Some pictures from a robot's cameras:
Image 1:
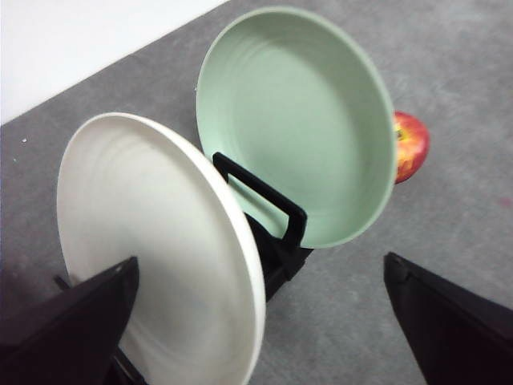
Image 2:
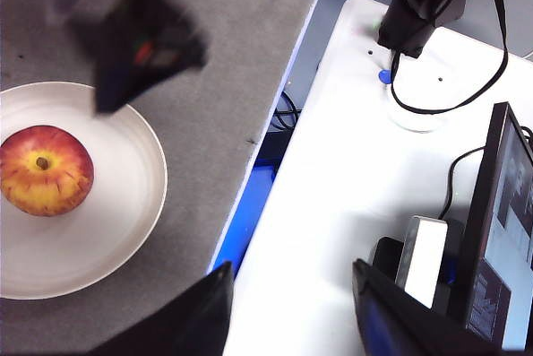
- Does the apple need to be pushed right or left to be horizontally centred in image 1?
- left
